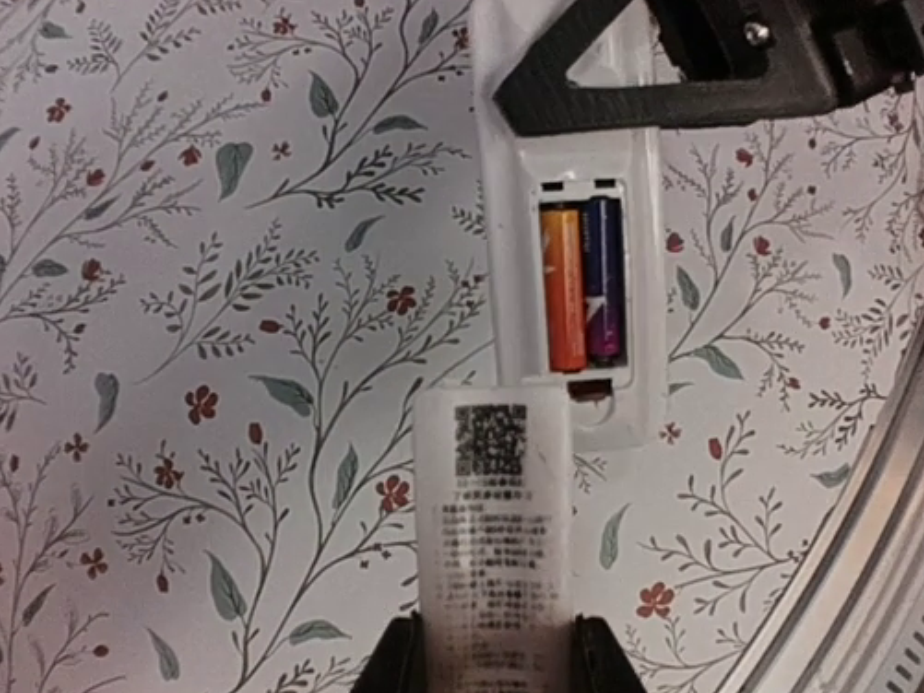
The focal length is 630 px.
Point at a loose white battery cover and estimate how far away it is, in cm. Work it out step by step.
Location: (493, 537)
Endpoints: (416, 567), (569, 563)
Size in the image = √((569 - 416)² + (567 - 563)²) = 153 px
Real size ≈ 2.3 cm
Depth = focal length × real size / size in the image = 630 × 2.3 / 153 = 9.5 cm
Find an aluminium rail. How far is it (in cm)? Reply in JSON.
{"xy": [871, 592], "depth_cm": 28.4}
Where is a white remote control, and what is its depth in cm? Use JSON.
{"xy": [506, 260], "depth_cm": 16.1}
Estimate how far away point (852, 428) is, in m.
0.31
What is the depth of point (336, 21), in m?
0.33
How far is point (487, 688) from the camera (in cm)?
8.3
